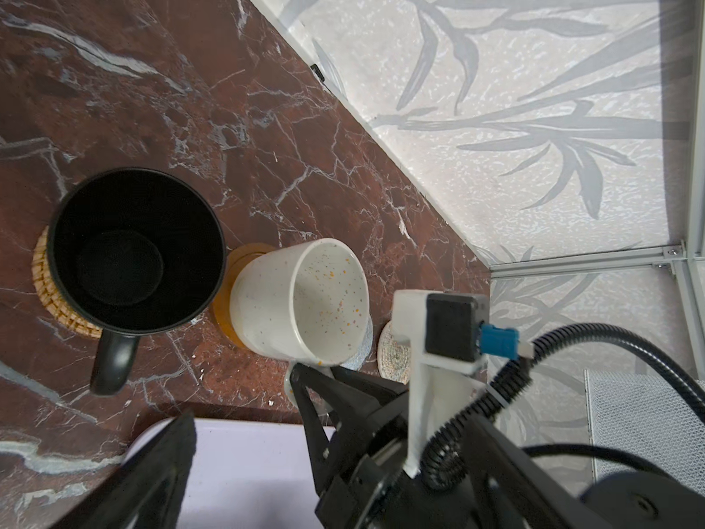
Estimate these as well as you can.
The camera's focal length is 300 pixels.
the black mug seen at [134, 234] horizontal side vs hand ... Left
the black mug seen at [134, 234] ahead of fingertips along the tool axis ... 0.170 m
